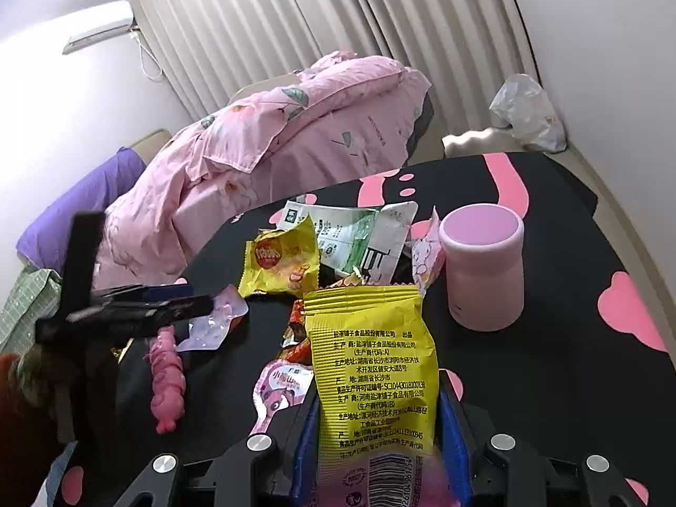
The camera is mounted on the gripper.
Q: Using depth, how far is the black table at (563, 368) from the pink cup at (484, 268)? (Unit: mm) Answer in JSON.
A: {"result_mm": 75}
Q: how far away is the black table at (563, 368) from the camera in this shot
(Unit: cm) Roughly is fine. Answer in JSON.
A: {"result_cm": 16}
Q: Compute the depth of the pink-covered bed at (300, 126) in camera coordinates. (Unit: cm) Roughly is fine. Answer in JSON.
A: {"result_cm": 51}
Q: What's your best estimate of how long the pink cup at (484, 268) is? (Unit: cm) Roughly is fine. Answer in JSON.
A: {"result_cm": 8}
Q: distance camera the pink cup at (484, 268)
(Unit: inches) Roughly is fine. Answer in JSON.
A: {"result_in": 7}
